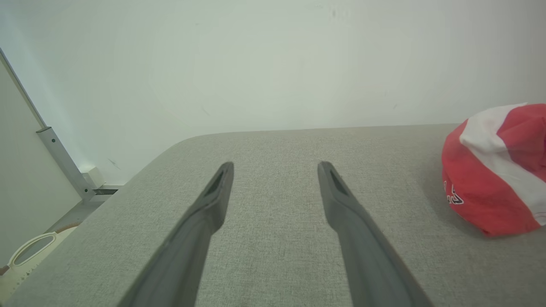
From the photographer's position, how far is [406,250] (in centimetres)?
19.7

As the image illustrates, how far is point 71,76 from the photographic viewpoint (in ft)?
2.22

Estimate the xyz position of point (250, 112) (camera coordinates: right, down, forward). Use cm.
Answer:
(-7.0, -15.9, 65.4)

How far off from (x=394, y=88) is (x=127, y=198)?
2.231 ft

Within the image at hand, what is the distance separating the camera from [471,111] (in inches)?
22.12

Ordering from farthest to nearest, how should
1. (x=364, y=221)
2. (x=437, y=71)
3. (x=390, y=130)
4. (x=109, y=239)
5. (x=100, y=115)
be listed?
(x=100, y=115), (x=437, y=71), (x=390, y=130), (x=109, y=239), (x=364, y=221)

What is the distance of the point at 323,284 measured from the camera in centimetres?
18.5

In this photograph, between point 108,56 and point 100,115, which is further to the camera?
point 100,115

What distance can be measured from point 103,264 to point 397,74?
0.72m

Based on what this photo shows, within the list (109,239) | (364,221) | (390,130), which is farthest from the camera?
(390,130)

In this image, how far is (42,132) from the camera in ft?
2.22

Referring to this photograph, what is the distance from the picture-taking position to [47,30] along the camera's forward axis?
2.001 ft

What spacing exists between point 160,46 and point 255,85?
301 mm

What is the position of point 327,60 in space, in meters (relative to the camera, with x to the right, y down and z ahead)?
(0.149, -0.278, 0.554)

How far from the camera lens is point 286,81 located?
1.951 feet

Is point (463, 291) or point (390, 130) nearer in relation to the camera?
point (463, 291)

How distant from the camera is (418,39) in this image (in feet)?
1.65

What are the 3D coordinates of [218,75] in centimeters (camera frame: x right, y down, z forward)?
(-16.1, -26.2, 61.2)

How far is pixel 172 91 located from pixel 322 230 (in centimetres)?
64.6

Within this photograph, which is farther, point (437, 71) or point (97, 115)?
point (97, 115)

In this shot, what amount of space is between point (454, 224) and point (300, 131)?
31.8 cm

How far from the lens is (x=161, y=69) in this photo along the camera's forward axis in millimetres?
627

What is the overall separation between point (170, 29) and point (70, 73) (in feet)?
1.39
